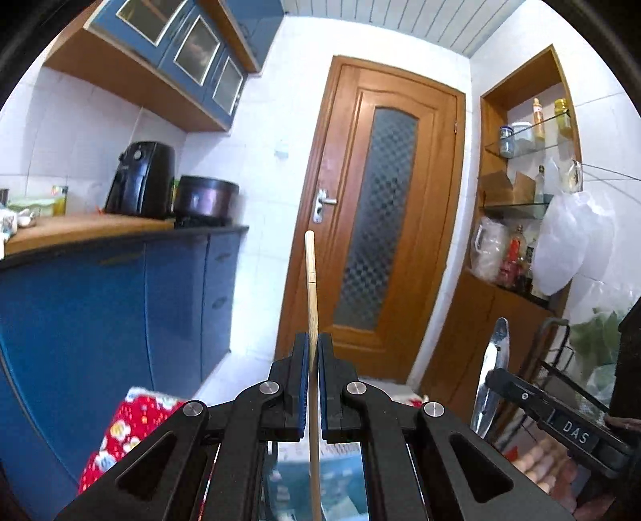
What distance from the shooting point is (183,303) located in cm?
81.0

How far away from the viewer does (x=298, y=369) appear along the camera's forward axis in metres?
0.087

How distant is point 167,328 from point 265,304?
71.4 centimetres

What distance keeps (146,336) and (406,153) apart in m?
1.454

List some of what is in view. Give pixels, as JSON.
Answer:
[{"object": "thin wooden stick", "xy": [310, 288]}, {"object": "metal utensil", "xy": [496, 352]}]

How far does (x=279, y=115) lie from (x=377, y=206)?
0.763 metres

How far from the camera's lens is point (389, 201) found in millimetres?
1260

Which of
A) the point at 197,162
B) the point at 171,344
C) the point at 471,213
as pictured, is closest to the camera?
the point at 171,344

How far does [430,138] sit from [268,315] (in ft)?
4.611

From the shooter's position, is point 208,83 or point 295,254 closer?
point 208,83

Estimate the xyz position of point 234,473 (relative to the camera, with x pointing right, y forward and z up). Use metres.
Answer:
(-0.019, 0.041, -0.046)

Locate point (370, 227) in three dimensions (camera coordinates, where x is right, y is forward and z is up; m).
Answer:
(0.293, 1.292, 0.252)

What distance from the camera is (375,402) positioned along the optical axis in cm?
6.8

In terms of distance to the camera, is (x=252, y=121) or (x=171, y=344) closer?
(x=171, y=344)

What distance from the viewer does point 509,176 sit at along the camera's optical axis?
0.997 meters

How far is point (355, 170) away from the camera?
123.1 centimetres

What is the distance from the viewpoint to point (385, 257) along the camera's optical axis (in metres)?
1.320

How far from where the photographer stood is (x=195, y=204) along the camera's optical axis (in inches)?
38.51
